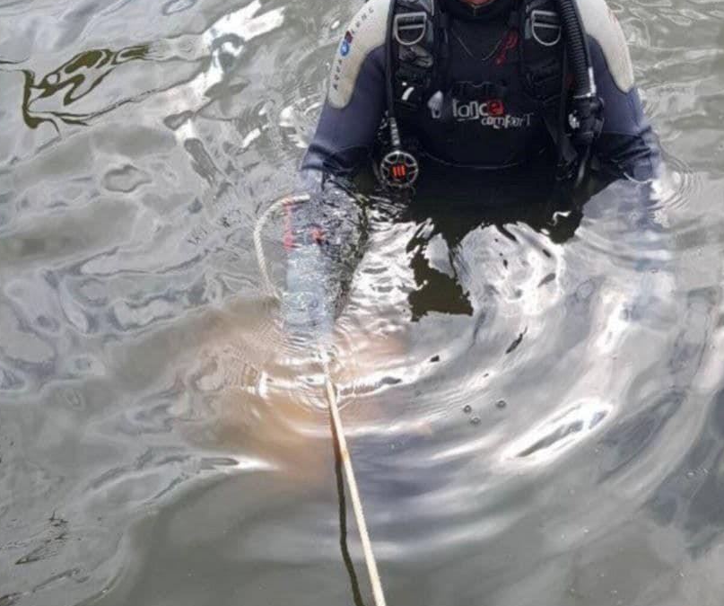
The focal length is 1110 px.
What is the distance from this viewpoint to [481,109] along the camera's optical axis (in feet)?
13.2

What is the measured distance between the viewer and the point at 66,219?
4.37 meters

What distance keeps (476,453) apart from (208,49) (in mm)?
2777

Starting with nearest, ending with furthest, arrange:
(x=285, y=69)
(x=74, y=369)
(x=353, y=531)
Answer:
(x=353, y=531) → (x=74, y=369) → (x=285, y=69)

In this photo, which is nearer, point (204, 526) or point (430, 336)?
point (204, 526)

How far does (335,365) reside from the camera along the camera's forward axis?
3702 millimetres

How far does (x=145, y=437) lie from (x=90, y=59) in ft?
8.11

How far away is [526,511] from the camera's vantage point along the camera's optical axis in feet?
10.6

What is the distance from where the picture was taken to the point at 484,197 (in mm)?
4294

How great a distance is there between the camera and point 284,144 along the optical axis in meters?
4.70

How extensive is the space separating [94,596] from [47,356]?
103cm

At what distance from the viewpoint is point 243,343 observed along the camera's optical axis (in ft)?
12.5

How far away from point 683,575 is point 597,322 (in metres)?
1.00

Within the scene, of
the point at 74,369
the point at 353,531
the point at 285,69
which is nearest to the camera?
the point at 353,531

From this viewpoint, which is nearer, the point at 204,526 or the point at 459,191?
the point at 204,526

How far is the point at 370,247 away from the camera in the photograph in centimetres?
417

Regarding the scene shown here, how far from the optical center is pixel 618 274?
3.96 meters

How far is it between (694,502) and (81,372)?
1.99m

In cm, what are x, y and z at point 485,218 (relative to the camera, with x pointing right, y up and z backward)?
(47, 32, -427)

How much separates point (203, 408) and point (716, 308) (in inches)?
69.4

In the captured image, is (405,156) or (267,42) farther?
(267,42)

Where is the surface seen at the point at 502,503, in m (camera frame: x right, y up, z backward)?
(0.41, -0.58, -3.26)

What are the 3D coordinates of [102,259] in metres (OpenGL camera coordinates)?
(-0.98, 0.17, -4.19)
